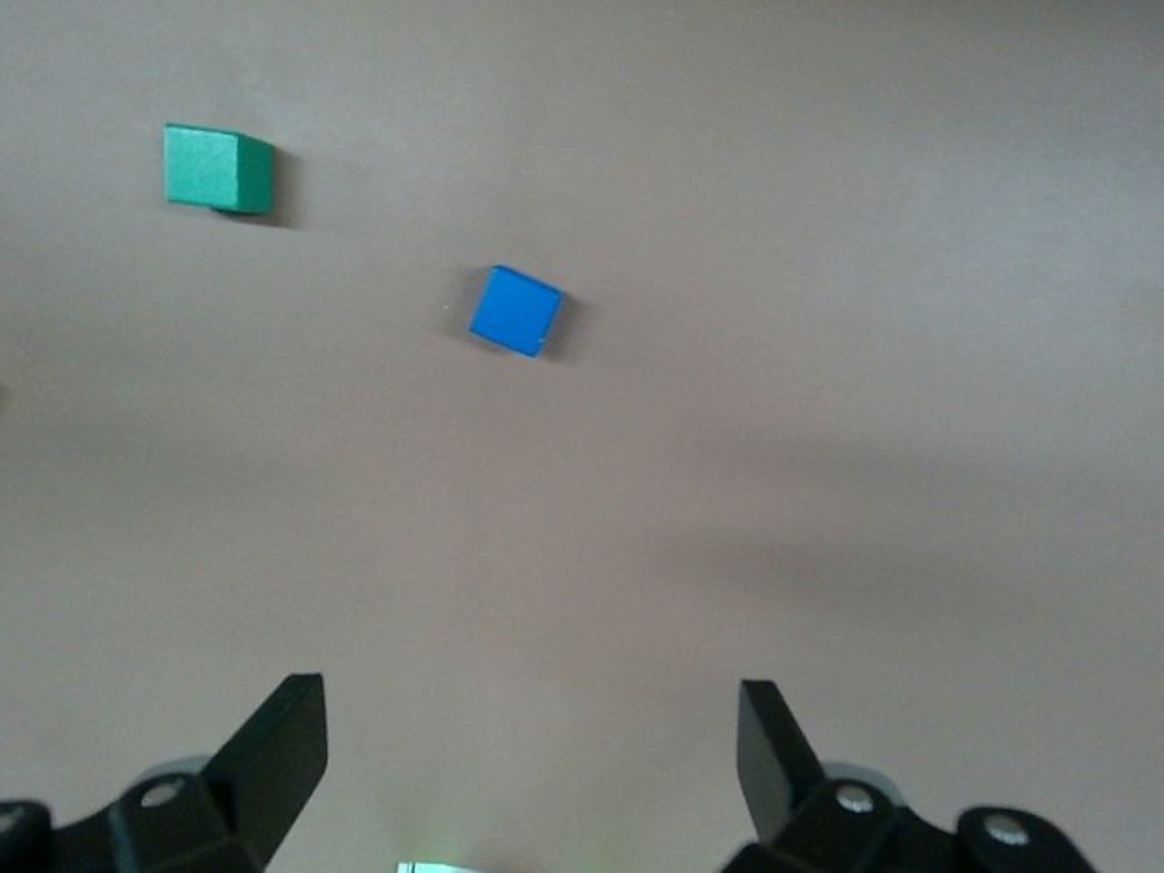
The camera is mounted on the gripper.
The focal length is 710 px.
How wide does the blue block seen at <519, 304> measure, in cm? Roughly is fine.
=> Close to 5 cm.
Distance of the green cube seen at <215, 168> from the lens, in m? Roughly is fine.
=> Roughly 0.46 m from the viewpoint.
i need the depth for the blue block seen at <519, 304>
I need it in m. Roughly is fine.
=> It's 0.49 m away.
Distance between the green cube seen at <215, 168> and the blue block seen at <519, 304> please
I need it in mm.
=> 218 mm
